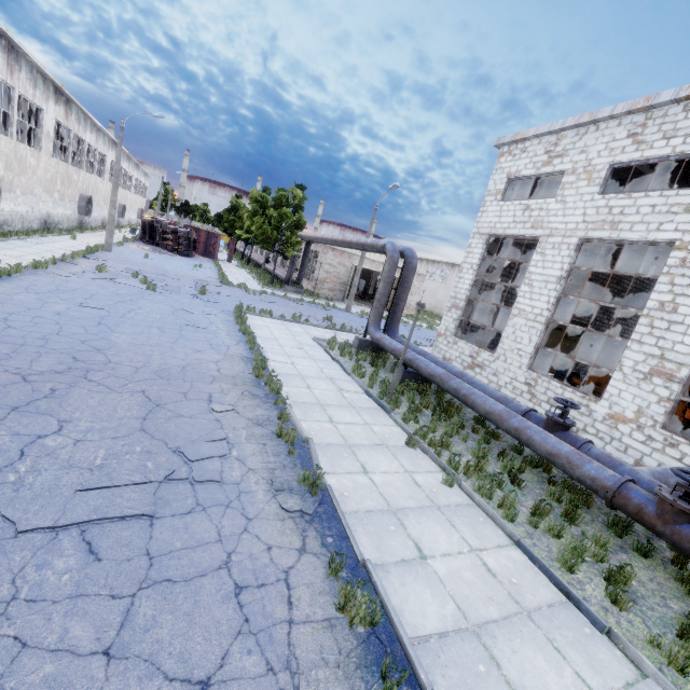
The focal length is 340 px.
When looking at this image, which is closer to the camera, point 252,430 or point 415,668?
point 415,668

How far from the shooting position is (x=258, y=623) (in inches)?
143

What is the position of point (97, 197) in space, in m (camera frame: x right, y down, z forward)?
(-26.76, -15.92, 37.31)

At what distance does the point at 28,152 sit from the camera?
2145 cm

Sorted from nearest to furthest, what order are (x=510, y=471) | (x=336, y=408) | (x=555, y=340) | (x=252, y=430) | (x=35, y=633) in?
(x=35, y=633) → (x=252, y=430) → (x=510, y=471) → (x=336, y=408) → (x=555, y=340)

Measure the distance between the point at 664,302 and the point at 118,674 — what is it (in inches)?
544

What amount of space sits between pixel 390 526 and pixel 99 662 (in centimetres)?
387

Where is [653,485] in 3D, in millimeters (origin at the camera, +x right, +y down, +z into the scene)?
(6271, 2856, 7004)

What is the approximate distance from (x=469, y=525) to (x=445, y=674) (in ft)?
9.10

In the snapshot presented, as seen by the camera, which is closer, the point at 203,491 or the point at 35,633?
the point at 35,633

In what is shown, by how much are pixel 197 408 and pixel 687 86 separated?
53.0ft

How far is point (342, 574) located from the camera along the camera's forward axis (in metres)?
4.27

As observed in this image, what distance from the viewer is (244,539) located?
15.0 feet

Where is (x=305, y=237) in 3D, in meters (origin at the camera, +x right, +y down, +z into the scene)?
(-3.17, -8.65, 27.81)

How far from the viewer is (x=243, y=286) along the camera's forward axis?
84.3ft

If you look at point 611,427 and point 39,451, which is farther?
point 611,427

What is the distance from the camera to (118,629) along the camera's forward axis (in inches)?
128

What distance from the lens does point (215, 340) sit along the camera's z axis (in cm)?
1234

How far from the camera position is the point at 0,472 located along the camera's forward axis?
4555 millimetres

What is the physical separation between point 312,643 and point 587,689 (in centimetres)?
320

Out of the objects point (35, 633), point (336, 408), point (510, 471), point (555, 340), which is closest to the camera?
point (35, 633)

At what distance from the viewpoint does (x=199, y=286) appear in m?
21.1

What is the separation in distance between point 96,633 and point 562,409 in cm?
979
